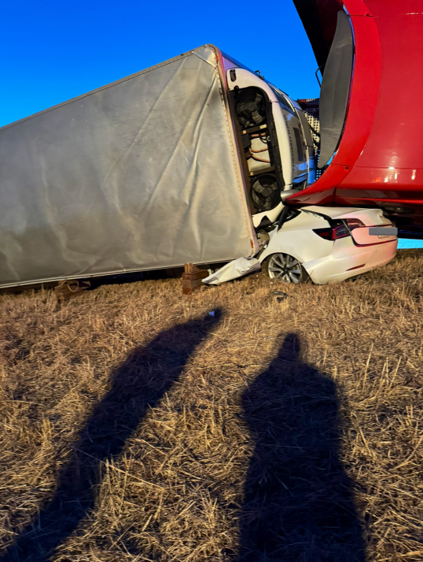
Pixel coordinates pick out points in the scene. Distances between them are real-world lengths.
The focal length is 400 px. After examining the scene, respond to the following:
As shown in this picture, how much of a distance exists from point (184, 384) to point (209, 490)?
106cm

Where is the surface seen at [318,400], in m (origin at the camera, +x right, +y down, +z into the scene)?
(0.68, 0.76, 2.53)

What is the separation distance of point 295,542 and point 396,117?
165 inches

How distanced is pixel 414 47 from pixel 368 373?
3520 mm

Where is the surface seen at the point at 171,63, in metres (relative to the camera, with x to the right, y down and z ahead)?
(-0.51, -2.74, 5.01)

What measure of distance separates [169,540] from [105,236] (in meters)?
4.53

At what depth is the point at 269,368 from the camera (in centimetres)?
305

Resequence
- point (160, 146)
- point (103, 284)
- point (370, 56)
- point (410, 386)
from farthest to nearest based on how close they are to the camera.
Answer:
point (103, 284)
point (160, 146)
point (370, 56)
point (410, 386)

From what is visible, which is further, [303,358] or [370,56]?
[370,56]

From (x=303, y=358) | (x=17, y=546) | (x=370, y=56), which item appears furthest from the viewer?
(x=370, y=56)

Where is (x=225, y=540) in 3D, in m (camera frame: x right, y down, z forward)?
(0.06, 1.07, 1.63)

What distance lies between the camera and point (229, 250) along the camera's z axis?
17.4 feet

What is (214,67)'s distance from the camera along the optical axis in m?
4.91

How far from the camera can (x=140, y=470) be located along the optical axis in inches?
81.0

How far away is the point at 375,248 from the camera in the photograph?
5066 millimetres

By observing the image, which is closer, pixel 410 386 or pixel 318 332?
pixel 410 386

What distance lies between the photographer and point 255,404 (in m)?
2.56

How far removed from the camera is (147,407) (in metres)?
2.65

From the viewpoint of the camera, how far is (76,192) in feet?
18.4

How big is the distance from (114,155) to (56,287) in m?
2.16

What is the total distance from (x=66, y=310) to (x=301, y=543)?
4.29 m

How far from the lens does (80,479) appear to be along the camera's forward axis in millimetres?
2037

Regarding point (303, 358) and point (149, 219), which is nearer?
point (303, 358)
